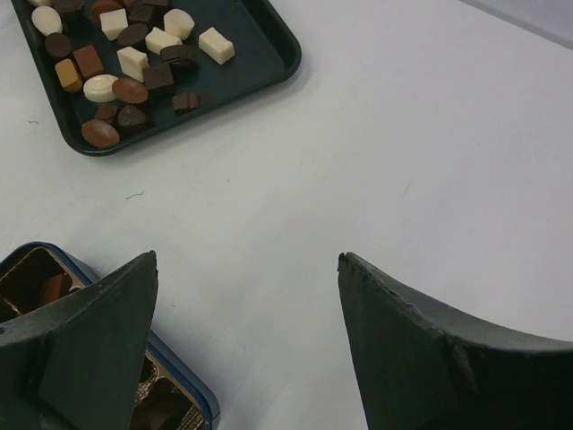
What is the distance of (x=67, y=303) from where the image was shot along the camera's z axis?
3.52 inches

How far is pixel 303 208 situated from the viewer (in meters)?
0.34

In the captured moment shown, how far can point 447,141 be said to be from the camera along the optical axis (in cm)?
37.8

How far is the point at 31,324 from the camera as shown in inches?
2.96

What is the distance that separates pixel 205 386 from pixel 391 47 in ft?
1.23

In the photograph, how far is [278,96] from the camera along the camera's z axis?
15.17 inches

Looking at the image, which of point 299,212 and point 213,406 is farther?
point 299,212

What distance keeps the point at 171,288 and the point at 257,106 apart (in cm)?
19.3

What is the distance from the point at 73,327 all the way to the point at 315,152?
308 mm

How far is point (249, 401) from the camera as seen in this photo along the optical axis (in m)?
0.28

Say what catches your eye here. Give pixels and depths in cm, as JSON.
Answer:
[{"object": "brown grid insert", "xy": [43, 287], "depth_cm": 28.2}]

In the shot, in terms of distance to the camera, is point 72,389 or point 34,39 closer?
point 72,389

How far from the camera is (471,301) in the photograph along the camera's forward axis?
0.32m

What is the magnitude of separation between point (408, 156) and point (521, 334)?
0.31 m

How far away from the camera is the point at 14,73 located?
37.6 cm

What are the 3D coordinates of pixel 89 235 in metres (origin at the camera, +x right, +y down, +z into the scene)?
(-0.169, 0.017, 0.318)

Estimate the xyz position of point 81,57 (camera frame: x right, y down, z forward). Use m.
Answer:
(-0.205, -0.157, 0.368)

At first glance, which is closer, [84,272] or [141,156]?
[84,272]
